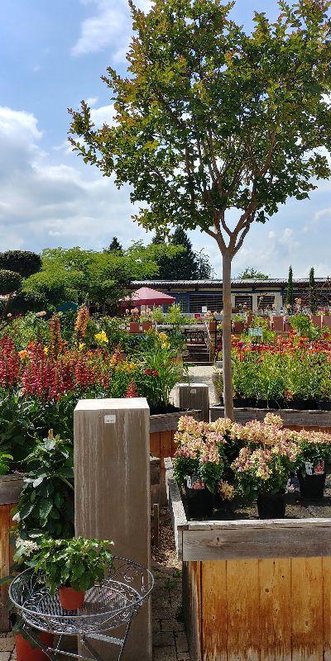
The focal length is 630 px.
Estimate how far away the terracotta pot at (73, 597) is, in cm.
269.1
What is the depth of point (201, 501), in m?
3.328
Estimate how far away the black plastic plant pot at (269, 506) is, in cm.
328.1
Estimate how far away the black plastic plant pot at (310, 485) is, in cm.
364.8
